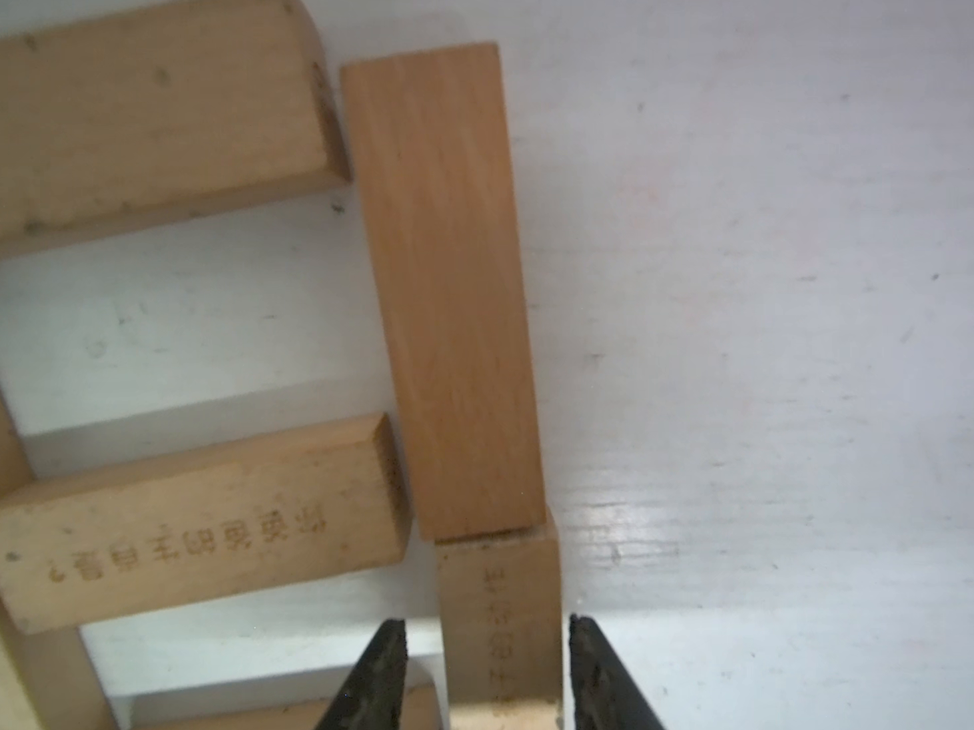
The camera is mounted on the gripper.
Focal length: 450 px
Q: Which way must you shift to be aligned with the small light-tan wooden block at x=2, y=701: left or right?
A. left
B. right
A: A
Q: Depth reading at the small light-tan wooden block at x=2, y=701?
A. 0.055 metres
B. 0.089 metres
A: B
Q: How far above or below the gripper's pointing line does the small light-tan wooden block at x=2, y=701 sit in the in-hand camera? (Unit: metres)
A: 0.004 metres down
